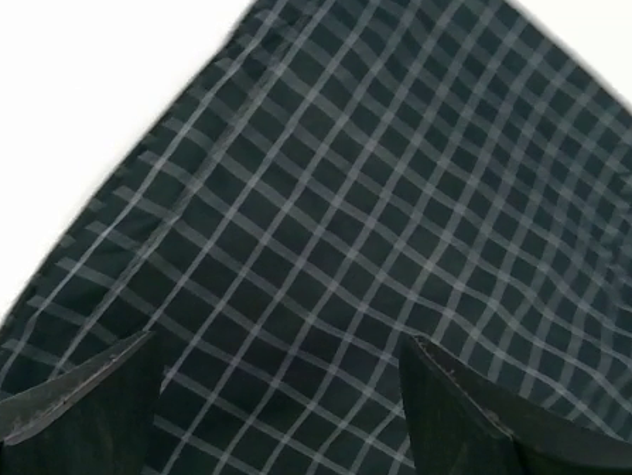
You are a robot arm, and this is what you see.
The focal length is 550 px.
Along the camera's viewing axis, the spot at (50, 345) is 7.0 in out.
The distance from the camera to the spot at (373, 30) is 10.1 in.
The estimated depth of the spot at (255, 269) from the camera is 8.4 in.
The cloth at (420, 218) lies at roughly 9.7 in from the camera.
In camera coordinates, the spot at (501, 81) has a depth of 11.1 in.
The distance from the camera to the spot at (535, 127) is 11.2 in.
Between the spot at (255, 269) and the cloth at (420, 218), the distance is 3.1 in.
